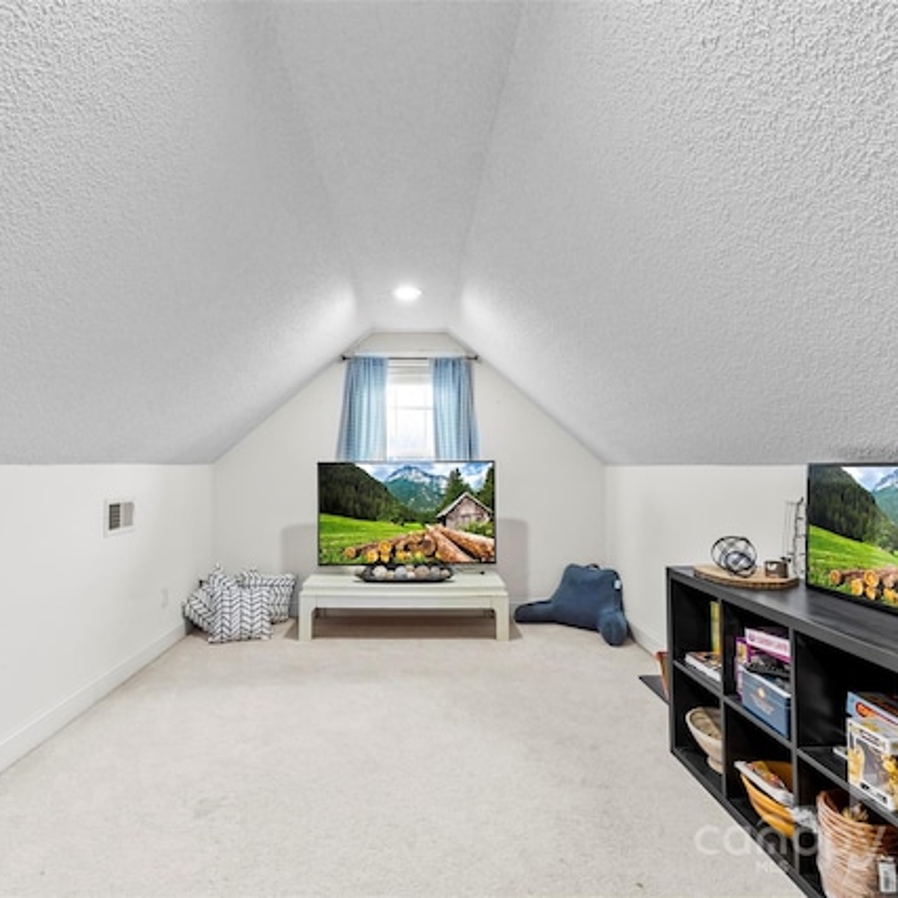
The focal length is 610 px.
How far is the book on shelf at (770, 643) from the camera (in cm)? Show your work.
Opposite edges: (744, 630), (790, 652)
True size ≈ 15.8 cm
Size in pixels = √((790 - 744)² + (652 - 630)²) = 51 px
Distance from the camera = focal length · true size / size in pixels = 610 · 15.8 / 51 = 189.0 cm
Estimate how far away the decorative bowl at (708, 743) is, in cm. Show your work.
Opposite edges: (713, 707), (716, 773)
True size ≈ 23.1 cm
Size in pixels = √((716 - 713)² + (773 - 707)²) = 66 px
Distance from the camera = focal length · true size / size in pixels = 610 · 23.1 / 66 = 213.5 cm
